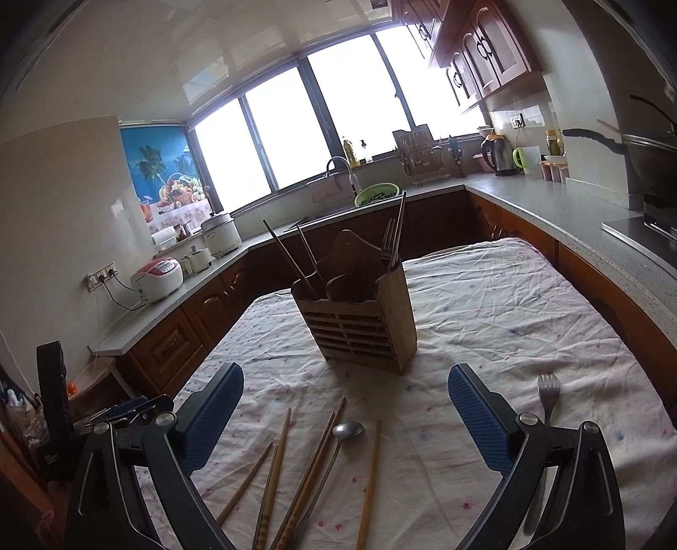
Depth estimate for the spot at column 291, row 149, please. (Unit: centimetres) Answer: 205.0 cm
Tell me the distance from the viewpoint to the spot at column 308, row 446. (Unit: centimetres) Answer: 26.9 cm
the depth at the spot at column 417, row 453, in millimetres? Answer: 220 mm
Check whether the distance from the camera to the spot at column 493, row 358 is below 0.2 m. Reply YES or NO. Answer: NO
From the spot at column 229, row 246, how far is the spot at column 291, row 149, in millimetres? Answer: 1035 mm
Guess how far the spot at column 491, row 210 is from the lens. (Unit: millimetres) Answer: 922 mm
